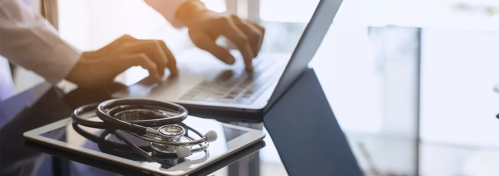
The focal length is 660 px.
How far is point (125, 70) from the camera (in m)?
1.109
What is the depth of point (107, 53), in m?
1.129
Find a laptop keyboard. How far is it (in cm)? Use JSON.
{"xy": [238, 84], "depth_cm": 102.7}
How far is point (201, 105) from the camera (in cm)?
91.5
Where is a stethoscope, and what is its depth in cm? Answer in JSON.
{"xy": [145, 122], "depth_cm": 76.6}
